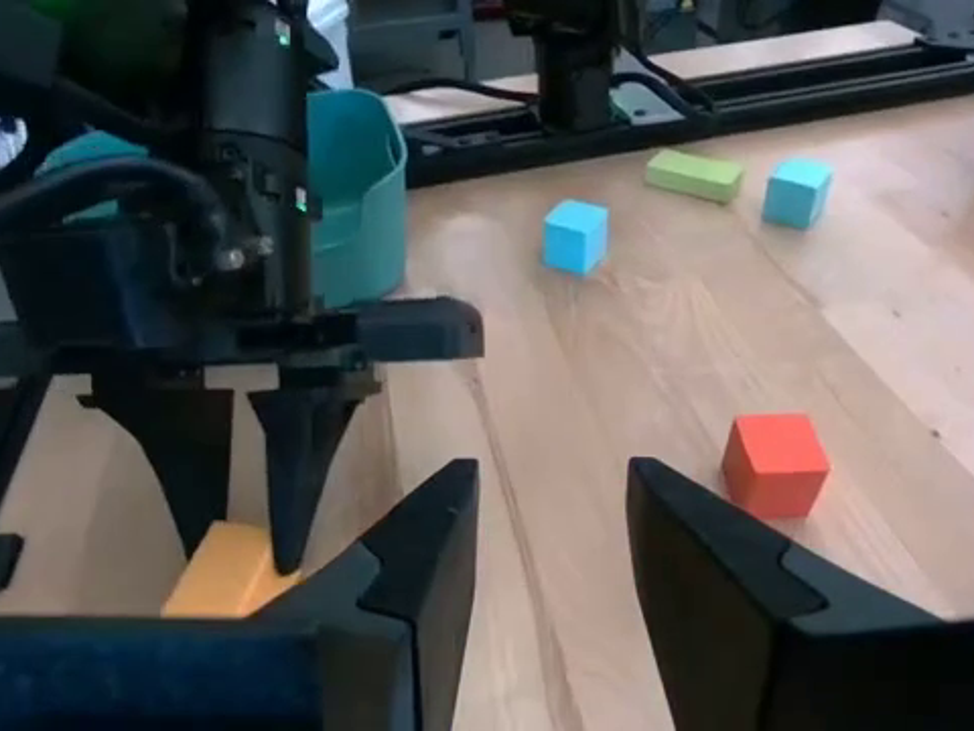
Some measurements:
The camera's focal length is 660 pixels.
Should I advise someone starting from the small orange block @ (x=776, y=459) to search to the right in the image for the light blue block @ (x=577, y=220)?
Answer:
no
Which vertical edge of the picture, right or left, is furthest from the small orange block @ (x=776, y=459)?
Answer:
left
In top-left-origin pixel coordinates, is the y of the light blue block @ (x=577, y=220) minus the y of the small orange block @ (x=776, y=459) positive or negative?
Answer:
negative
